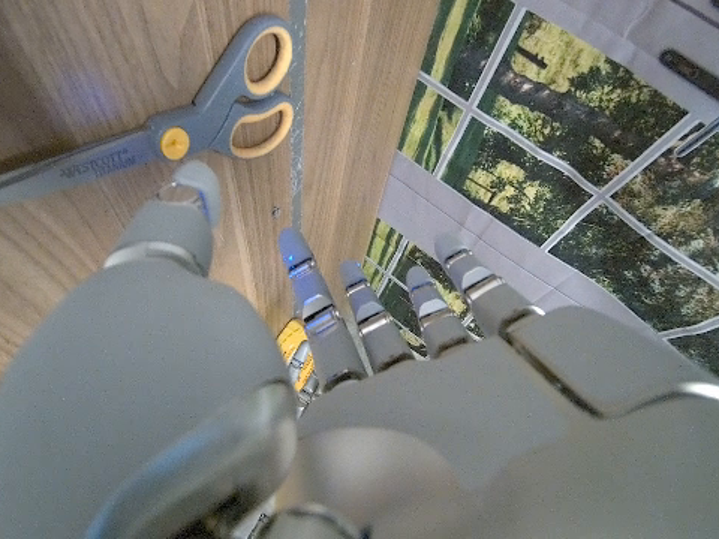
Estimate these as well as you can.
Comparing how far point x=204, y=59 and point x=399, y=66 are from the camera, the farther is point x=399, y=66.
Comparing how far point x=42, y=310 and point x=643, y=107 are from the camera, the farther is point x=643, y=107.
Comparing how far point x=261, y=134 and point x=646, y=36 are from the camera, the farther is point x=646, y=36.
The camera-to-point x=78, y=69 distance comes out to 14 cm.
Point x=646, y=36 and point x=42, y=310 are 52 cm apart.
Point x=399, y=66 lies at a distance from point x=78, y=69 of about 35 cm.
